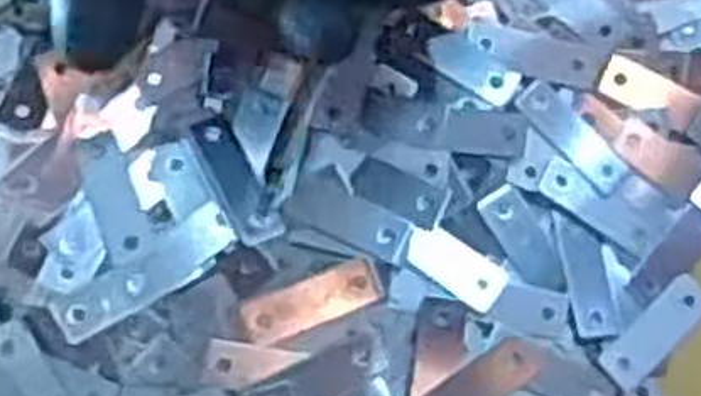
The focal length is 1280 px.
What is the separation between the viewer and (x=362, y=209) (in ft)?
1.08

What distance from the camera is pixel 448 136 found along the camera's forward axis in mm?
337

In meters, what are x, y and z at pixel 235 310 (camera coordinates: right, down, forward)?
(-0.029, 0.028, 0.324)

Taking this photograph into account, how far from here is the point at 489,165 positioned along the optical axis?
0.34m

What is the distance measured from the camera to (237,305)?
32.4cm

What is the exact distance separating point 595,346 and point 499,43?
3.36 inches

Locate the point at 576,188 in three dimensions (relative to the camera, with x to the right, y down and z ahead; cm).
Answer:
(6.0, -0.2, 33.8)

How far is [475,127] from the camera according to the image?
13.31 inches

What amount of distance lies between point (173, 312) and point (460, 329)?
0.07m

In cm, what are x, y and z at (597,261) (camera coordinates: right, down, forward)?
(6.5, 1.7, 33.3)

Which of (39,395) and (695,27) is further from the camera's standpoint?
(695,27)

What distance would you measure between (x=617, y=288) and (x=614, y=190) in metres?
0.03

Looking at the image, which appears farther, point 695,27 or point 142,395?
point 695,27

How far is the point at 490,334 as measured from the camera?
12.83 inches

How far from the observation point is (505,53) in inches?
13.60

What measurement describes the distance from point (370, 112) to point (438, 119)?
18 millimetres

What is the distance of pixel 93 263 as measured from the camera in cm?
32.3

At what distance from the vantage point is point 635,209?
0.34m

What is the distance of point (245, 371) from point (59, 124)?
80 millimetres
